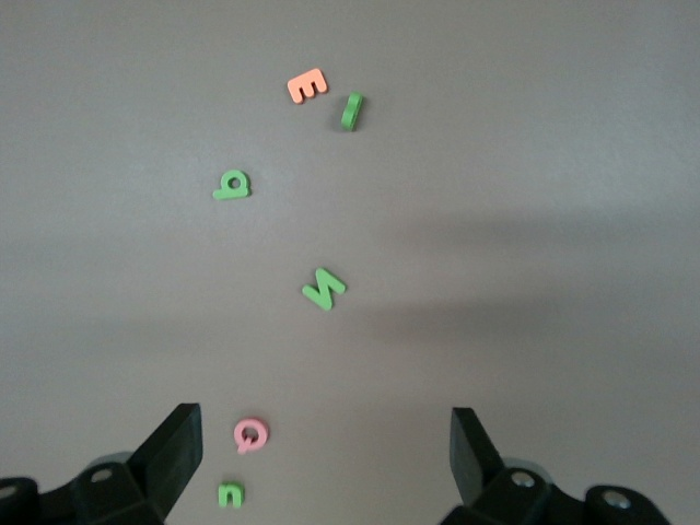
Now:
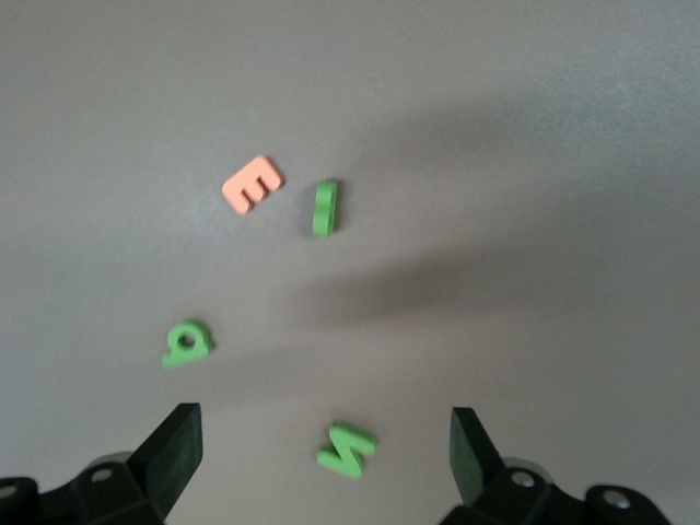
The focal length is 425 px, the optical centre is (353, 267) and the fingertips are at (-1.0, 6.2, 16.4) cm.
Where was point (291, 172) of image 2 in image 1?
[334, 84]
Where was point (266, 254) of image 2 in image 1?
[305, 135]
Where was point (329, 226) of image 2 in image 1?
[352, 123]
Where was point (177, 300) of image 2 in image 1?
[235, 154]
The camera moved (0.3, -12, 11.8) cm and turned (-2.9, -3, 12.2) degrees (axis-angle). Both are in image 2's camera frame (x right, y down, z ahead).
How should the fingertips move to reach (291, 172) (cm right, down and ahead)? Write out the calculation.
In image 1: (334, 84)
Lens distortion: small
Corrected for the turn = (334, 84) rotated by (2.9, 3, -12.2) degrees = (315, 65)
Shift in y = 65 - 172 = -107 px
Pixels from centre = 65 - 267 = -202 px
Depth = (focal length × move down - pixels from centre × move ahead) / shift = (425 × (-12) - (-202) × 11.8) / (-107) = (-5100 - (-2383.6)) / (-107) = -2716.4 / (-107) = 25.4 cm
Right of the camera = (x - centre x) × depth / focal length = (291 - 353) × 25.4 / 425 = -3.7 cm
Down from the camera = (y - centre y) × depth / focal length = (172 - 267) × 25.4 / 425 = -5.7 cm
Offset = (right, down, depth) - fingertips = (-3.7, -5.7, 25.4) - (-1.0, 6.2, 16.4) = (-2.7, -11.9, 9.0) cm
Between the fingers? no
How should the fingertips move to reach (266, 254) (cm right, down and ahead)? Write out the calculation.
In image 1: (305, 135)
Lens distortion: small
Corrected for the turn = (305, 135) rotated by (2.9, 3, -12.2) degrees = (297, 123)
Shift in y = 123 - 254 = -131 px
Pixels from centre = 123 - 267 = -144 px
Depth = (focal length × move down - pixels from centre × move ahead) / shift = (425 × (-12) - (-144) × 11.8) / (-131) = (-5100 - (-1699.2)) / (-131) = -3400.8 / (-131) = 26.0 cm
Right of the camera = (x - centre x) × depth / focal length = (266 - 353) × 26.0 / 425 = -5.3 cm
Down from the camera = (y - centre y) × depth / focal length = (254 - 267) × 26.0 / 425 = -0.8 cm
Offset = (right, down, depth) - fingertips = (-5.3, -0.8, 26.0) - (-1.0, 6.2, 16.4) = (-4.3, -7.0, 9.6) cm
Between the fingers? no
